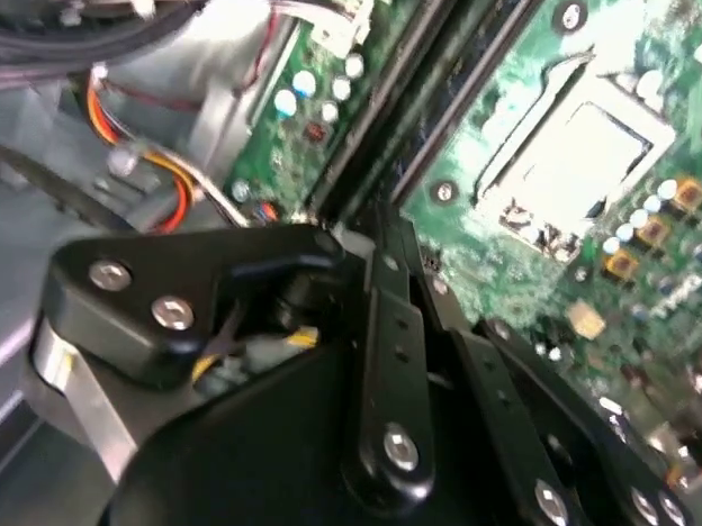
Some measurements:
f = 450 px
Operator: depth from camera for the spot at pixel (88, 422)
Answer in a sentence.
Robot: The camera is separated from the spot at pixel (88, 422) by 0.073 metres.
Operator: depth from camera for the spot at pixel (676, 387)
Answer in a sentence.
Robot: The camera is separated from the spot at pixel (676, 387) by 0.205 metres.
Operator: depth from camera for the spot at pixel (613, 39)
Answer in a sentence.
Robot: The camera is separated from the spot at pixel (613, 39) by 0.155 metres.
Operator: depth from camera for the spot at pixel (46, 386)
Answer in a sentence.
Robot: The camera is separated from the spot at pixel (46, 386) by 0.079 metres.
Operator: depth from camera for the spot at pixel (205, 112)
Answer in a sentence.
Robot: The camera is separated from the spot at pixel (205, 112) by 0.180 metres.
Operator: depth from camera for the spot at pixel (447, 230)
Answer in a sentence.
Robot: The camera is separated from the spot at pixel (447, 230) by 0.194 metres.
